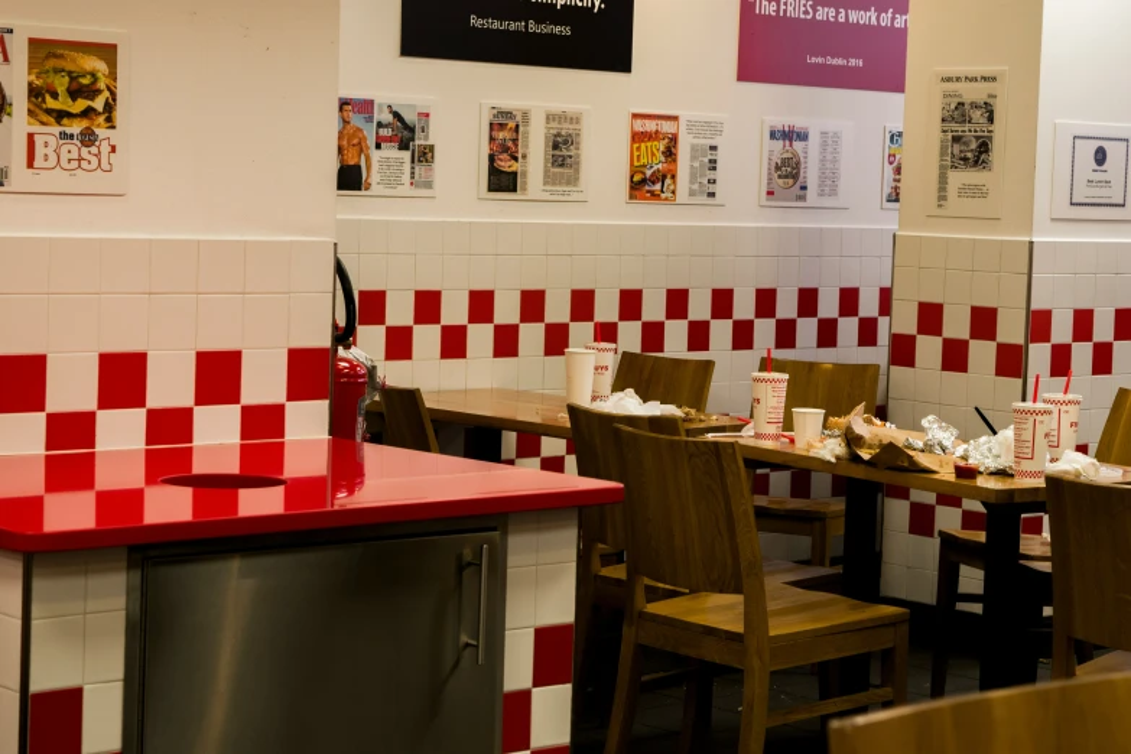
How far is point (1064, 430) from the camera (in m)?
4.19
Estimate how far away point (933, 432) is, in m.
4.37
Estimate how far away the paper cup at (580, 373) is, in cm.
510.2
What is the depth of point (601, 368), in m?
5.19
